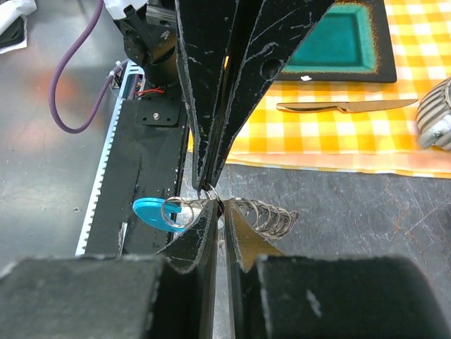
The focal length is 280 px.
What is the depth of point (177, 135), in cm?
43.7
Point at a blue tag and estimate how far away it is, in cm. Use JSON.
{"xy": [146, 207], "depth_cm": 19.5}
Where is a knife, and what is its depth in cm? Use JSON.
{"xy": [378, 105], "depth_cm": 42.3}
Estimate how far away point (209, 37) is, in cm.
9.4
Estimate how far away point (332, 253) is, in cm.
35.2
